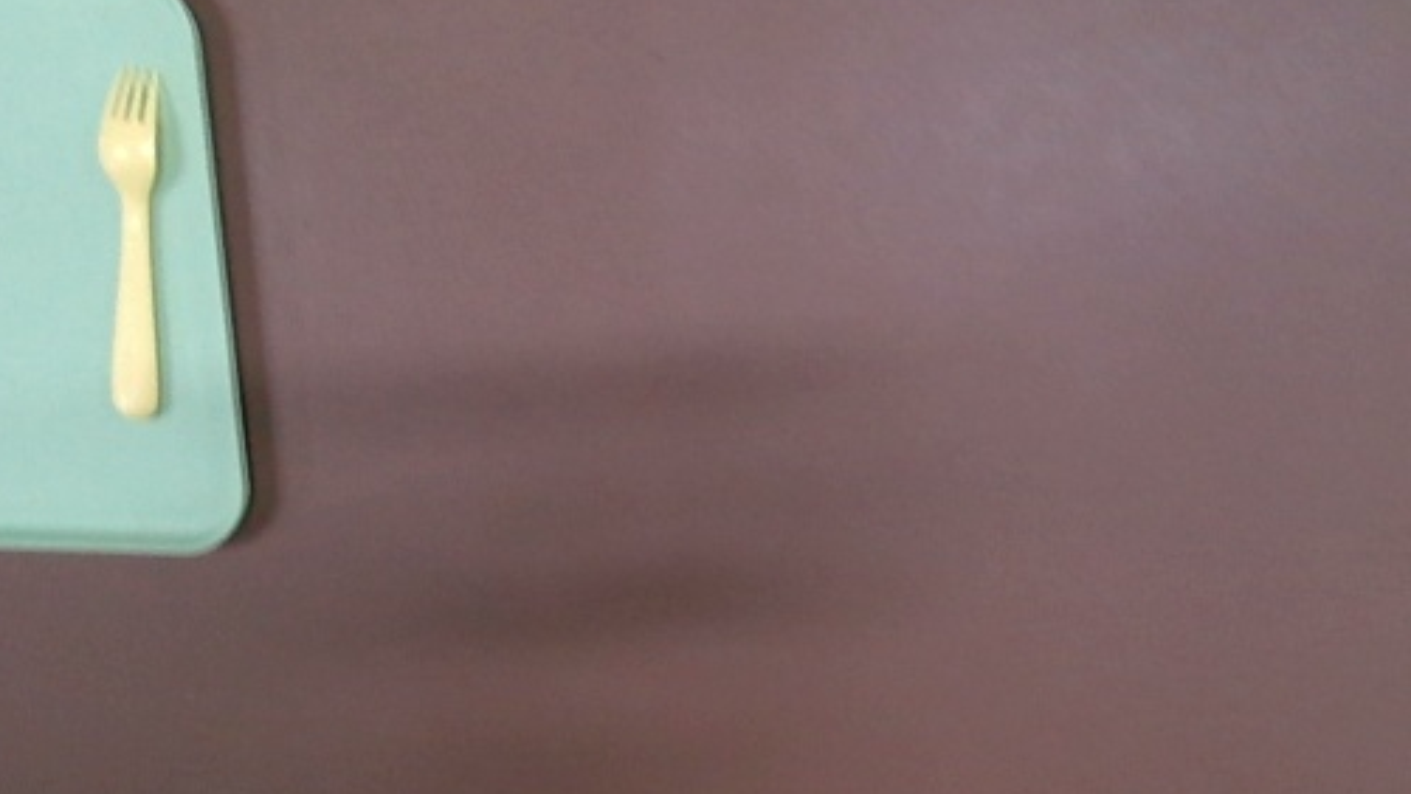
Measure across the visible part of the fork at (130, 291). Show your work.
True size ≈ 15.9 cm
Edges: (130, 66), (130, 418)
Apparent size = 418 - 66 = 352 px
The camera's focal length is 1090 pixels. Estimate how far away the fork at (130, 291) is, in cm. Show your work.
Distance from the camera = focal length * true size / apparent size = 1090 * 15.9 / 352 = 49.2 cm
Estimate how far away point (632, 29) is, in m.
0.46
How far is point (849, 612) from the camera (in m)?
0.52
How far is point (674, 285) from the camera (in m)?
0.49
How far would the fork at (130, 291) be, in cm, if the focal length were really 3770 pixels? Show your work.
Distance from the camera = focal length * true size / apparent size = 3770 * 15.9 / 352 = 170.3 cm
